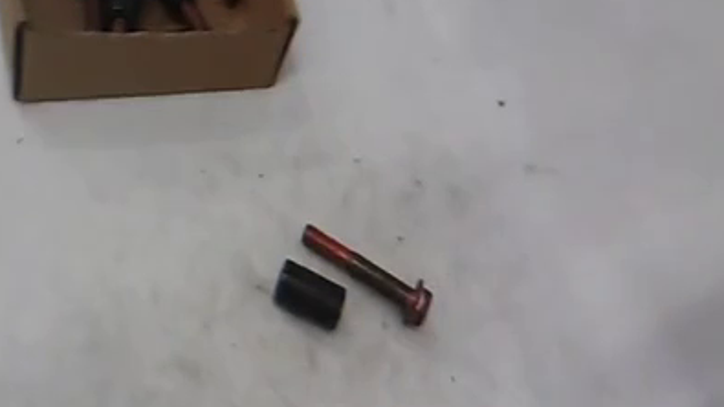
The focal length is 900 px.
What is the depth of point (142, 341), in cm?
34.3
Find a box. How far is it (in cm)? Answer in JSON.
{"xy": [158, 57], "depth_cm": 38.5}
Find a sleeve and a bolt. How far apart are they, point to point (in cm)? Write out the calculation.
Sleeve: at (312, 294), depth ≈ 35.7 cm
Bolt: at (367, 275), depth ≈ 37.9 cm
Difference in the image plane ≈ 2.5 cm
Depth difference = 37.9 − 35.7 = 2.2 cm
Straight-line distance = √(difference in the image plane² + depth difference²) = √(2.5² + 2.2²) = 3.3 cm
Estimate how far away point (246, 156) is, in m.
0.410
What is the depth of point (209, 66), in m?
0.400
